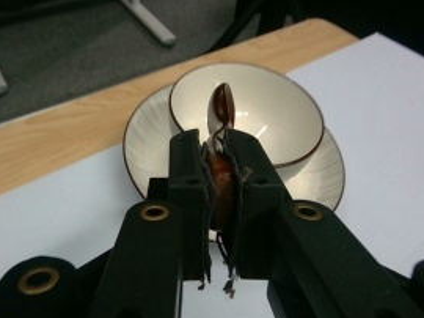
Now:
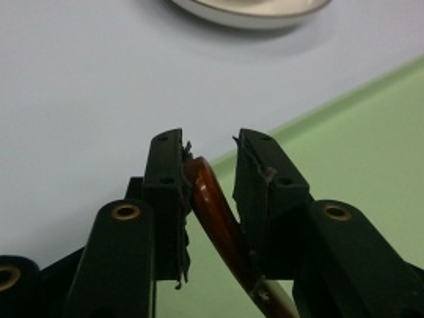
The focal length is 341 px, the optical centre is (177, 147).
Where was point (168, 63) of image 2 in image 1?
hidden
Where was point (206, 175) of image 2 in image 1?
on the gripper
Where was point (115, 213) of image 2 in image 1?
on the gripper
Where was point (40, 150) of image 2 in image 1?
out of view
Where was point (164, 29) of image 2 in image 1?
hidden
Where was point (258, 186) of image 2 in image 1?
on the gripper
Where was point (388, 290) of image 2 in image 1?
on the gripper
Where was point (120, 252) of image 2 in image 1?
on the gripper
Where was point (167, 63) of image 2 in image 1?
hidden
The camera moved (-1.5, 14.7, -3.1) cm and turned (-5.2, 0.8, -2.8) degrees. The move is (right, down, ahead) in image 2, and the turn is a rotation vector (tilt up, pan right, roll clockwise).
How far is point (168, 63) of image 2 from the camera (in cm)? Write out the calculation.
In image 1: hidden, so can't triangulate
Depth ≈ 26.2 cm
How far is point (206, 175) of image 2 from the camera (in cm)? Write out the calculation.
In image 1: it moves with the camera, so can't triangulate
Depth ≈ 9.0 cm
